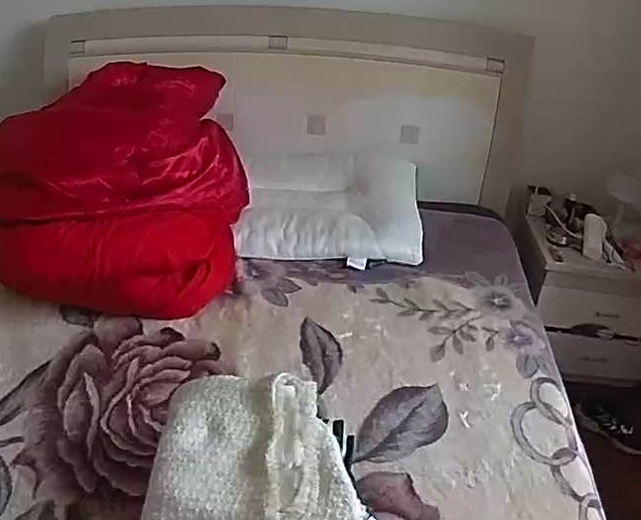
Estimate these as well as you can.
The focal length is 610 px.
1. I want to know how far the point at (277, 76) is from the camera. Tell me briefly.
Relative to the camera, the point at (277, 76) sits at a depth of 1.865 m.
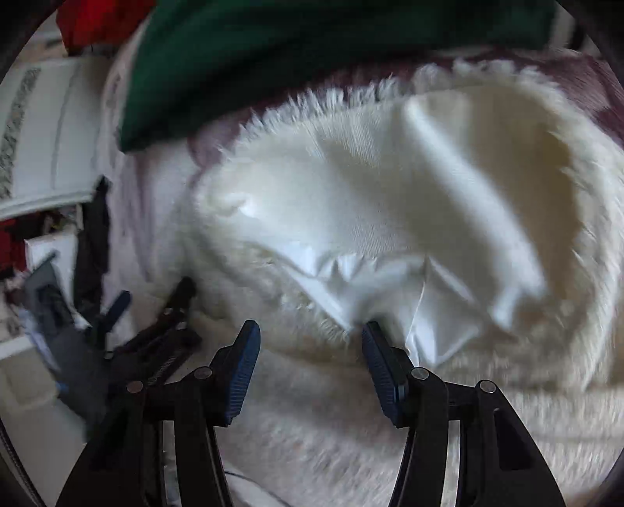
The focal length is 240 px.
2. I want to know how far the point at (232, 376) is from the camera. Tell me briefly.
Relative to the camera, the point at (232, 376) sits at a depth of 0.080 m.
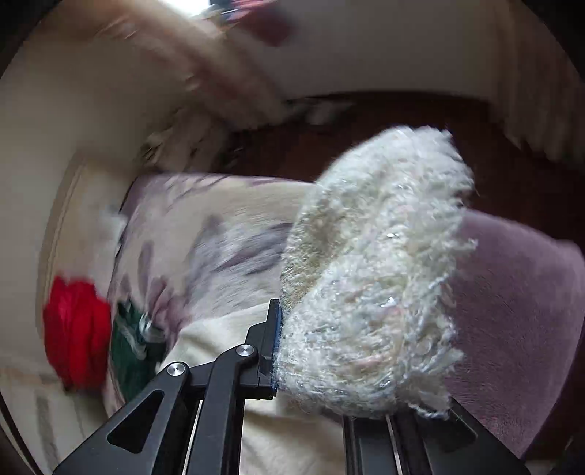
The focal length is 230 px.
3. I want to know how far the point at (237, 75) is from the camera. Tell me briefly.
Relative to the camera, the point at (237, 75) sits at a depth of 0.874 m.
